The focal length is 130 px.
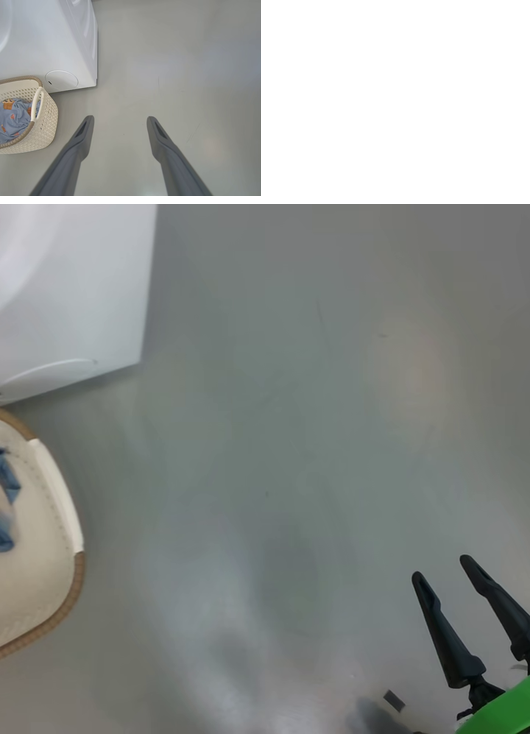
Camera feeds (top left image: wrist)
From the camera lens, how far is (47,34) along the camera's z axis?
29.7 centimetres

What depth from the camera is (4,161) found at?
39.4 centimetres

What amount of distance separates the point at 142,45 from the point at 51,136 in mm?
523

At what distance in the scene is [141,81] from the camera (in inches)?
20.39

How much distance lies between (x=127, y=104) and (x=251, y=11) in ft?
2.634

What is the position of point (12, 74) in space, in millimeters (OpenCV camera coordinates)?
(-378, -74, 383)

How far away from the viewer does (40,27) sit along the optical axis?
279 millimetres

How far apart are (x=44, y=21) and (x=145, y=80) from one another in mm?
363

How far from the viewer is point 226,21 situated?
666 millimetres

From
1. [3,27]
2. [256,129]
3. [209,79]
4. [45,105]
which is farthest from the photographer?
[209,79]

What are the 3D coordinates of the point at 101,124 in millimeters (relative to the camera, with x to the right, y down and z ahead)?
(-97, 87, 438)

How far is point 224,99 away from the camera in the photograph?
1.510 ft

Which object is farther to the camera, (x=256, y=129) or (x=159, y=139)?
(x=256, y=129)

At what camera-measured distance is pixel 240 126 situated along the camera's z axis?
0.414 meters

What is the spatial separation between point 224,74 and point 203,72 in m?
0.068

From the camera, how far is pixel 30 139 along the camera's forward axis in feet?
1.059

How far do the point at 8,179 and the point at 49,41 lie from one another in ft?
1.443

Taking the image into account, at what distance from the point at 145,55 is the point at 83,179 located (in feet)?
1.664

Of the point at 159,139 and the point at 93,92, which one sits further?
the point at 93,92

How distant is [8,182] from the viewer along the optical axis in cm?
36.2

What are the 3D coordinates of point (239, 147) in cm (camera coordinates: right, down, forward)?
(29.6, 13.4, 38.6)

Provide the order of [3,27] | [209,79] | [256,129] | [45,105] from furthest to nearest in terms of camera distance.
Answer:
1. [209,79]
2. [256,129]
3. [45,105]
4. [3,27]
